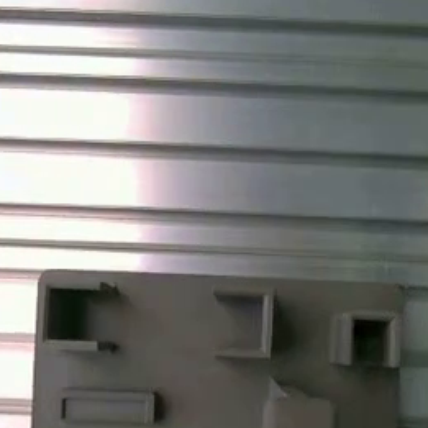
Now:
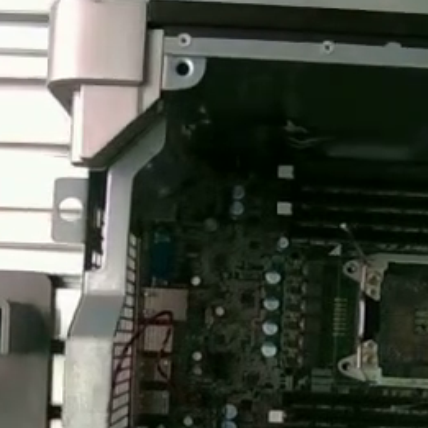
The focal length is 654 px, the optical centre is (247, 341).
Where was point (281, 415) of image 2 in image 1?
out of view
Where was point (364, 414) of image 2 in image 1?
out of view
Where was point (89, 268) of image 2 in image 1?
out of view
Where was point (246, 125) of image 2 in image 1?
out of view
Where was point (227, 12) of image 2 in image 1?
out of view
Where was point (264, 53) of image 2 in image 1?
out of view
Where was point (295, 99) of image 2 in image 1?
out of view
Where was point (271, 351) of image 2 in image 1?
out of view
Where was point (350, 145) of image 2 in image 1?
out of view
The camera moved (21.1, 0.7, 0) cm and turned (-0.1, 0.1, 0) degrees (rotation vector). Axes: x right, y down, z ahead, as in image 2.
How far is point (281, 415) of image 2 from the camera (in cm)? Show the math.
Same point in image 1: out of view, so can't triangulate
Depth by eye ≈ 35.6 cm
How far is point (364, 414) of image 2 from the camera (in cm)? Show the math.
Same point in image 1: out of view, so can't triangulate
Depth by eye ≈ 37.3 cm
